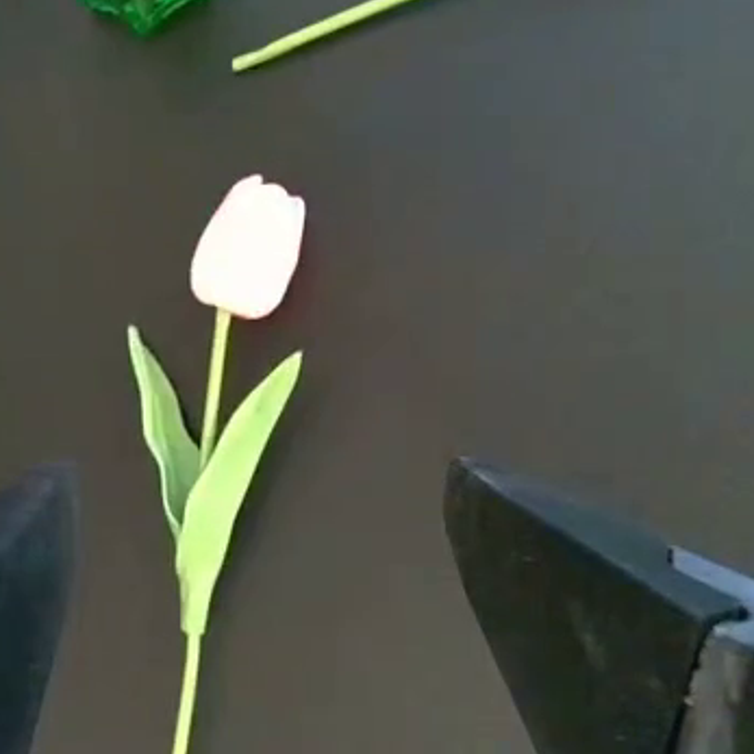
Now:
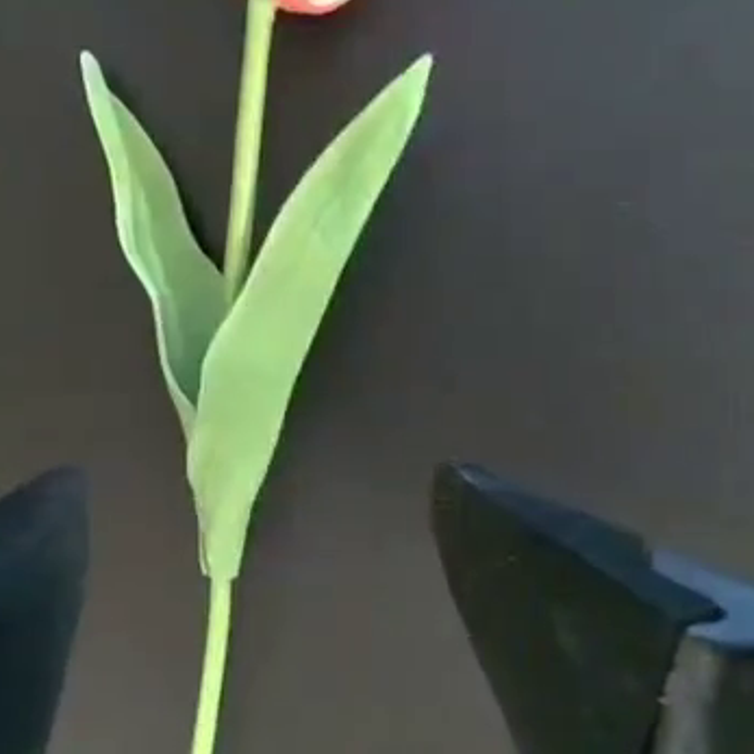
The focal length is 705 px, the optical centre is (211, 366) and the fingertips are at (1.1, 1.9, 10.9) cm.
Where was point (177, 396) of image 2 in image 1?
[170, 519]
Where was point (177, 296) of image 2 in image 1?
[173, 459]
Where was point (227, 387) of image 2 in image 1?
[199, 514]
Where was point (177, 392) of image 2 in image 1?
[170, 516]
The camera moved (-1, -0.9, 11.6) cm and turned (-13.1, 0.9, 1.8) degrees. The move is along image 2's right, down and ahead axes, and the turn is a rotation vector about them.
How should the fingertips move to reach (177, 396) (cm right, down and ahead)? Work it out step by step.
Same point in image 1: (170, 519)
Lens distortion: small
With the camera's turn undone = (170, 519) rotated by (13.1, -0.9, -1.8) degrees = (162, 357)
Parallax in y = 357 - 396 = -39 px
Pixels from centre = 357 - 366 = -9 px
Depth = (focal length * move down - pixels from centre * move ahead) / parallax = (705 * (-0.9) - (-9) * 11.6) / (-39) = (-634.5 - (-104.4)) / (-39) = -530.1 / (-39) = 13.6 cm
Right of the camera = (x - centre x) * depth / focal length = (177 - 211) * 13.6 / 705 = -0.7 cm
Down from the camera = (y - centre y) * depth / focal length = (396 - 366) * 13.6 / 705 = 0.6 cm
From the fingertips = (right, down, depth) - fingertips = (-0.7, 0.6, 13.6) - (1.1, 1.9, 10.9) = (-1.8, -1.3, 2.7) cm
Between the fingers? no
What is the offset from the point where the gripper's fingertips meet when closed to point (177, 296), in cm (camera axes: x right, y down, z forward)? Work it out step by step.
Same point in image 1: (173, 459)
Lens distortion: small, but the shift is too small to rely on once the turn is undone
Depth ≈ 14.1 cm
Right of the camera = (x - centre x) * depth / focal length = (177 - 211) * 14.1 / 705 = -0.7 cm
Down from the camera = (y - centre y) * depth / focal length = (296 - 366) * 14.1 / 705 = -1.4 cm
From the fingertips = (right, down, depth) - fingertips = (-0.7, -1.4, 14.1) - (1.1, 1.9, 10.9) = (-1.8, -3.3, 3.2) cm
Between the fingers? no
